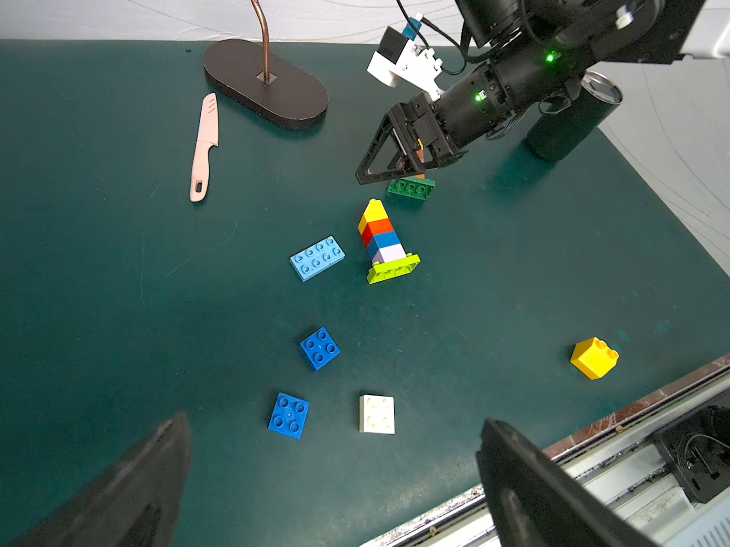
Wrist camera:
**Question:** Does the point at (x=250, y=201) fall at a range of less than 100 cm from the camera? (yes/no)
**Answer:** yes

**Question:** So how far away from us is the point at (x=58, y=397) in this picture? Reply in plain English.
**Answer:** From the lens, the point at (x=58, y=397) is about 25.7 cm away.

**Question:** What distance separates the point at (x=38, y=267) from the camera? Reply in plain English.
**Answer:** The point at (x=38, y=267) is at a depth of 29.3 cm.

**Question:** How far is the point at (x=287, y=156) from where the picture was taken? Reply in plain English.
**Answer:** Measured from the camera, the point at (x=287, y=156) is 44.2 cm away.

